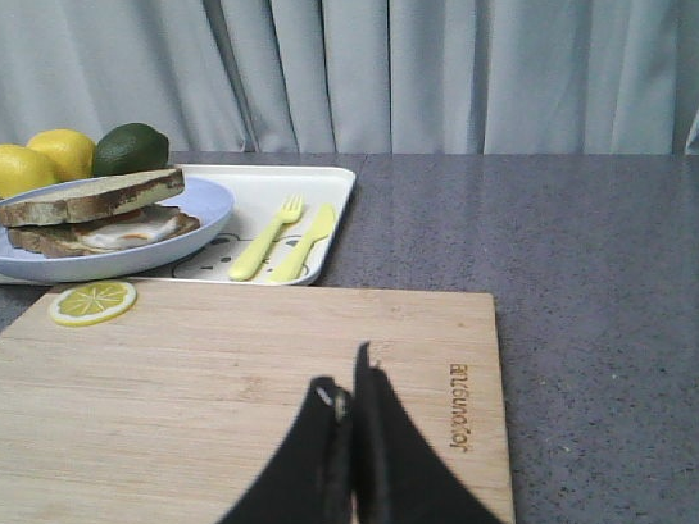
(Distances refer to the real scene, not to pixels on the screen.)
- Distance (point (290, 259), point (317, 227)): 0.07 m
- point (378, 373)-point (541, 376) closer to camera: point (378, 373)
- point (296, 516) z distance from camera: 0.07 m
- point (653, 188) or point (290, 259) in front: point (290, 259)
